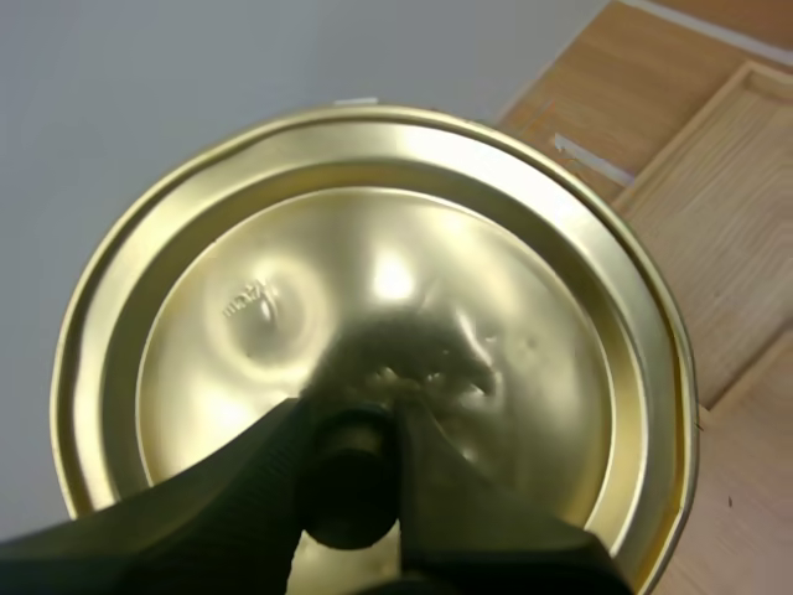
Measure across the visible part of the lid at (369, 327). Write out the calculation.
True size: about 15.5 cm
Edge pixels: (77, 289), (692, 371)
Size in the image = sqrt((692 - 77)^2 + (371 - 289)^2) = 620 px
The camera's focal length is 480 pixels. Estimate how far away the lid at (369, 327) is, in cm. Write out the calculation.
Distance = focal length * true size / size in the image = 480 * 15.5 / 620 = 12.0 cm
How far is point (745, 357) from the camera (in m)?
0.345
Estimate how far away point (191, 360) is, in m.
0.128
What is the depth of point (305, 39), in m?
0.409
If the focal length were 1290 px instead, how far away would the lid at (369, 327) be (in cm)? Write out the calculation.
Distance = focal length * true size / size in the image = 1290 * 15.5 / 620 = 32.2 cm
